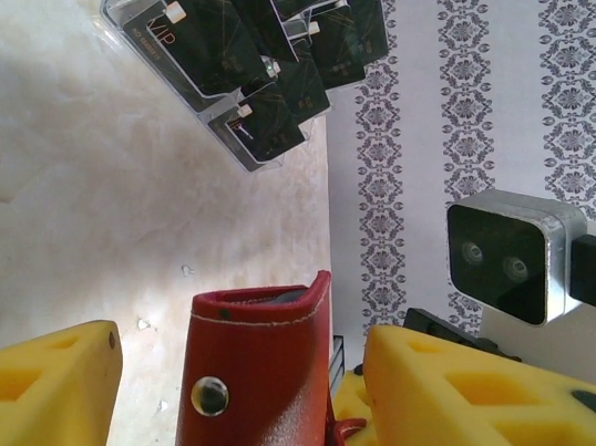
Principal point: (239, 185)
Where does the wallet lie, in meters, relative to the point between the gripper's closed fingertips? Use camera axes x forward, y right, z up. (-0.017, 0.002, 0.002)
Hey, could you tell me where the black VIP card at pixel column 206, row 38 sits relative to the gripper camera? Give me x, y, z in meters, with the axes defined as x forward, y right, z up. (0.243, -0.018, 0.082)
